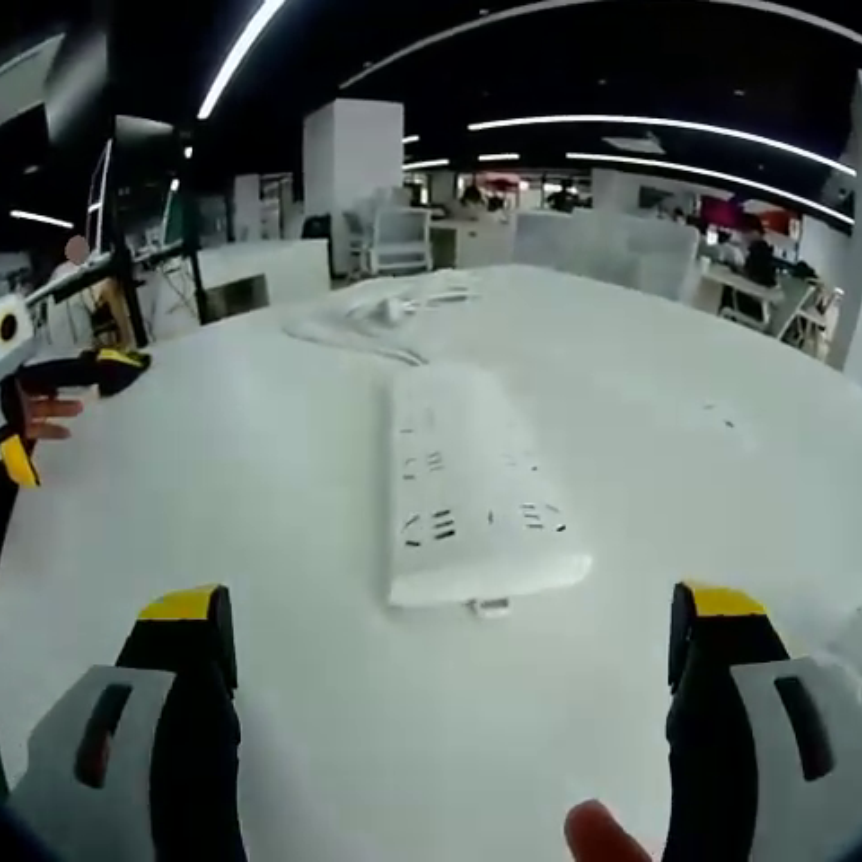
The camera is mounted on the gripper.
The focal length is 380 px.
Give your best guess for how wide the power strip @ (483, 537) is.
Best guess: 3.4 in.
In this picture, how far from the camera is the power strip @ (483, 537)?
About 6.2 in from the camera.
